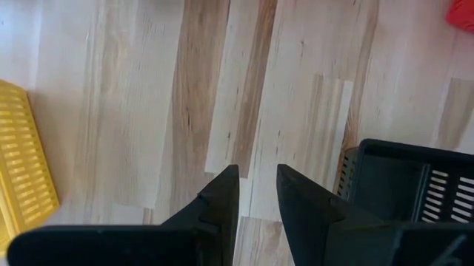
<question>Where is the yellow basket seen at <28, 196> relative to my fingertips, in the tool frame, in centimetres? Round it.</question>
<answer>The gripper should go 19 cm left, 6 cm down and 8 cm forward.</answer>
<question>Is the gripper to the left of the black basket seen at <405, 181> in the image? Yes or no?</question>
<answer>Yes</answer>
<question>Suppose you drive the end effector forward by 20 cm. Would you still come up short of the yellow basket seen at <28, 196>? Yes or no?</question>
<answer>No</answer>
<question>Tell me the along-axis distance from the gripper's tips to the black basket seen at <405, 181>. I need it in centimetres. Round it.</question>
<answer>11 cm forward.</answer>
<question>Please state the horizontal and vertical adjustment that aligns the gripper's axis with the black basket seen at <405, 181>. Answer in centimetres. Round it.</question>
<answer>The sideways and vertical offset from the gripper's axis to the black basket seen at <405, 181> is 16 cm right and 7 cm down.</answer>
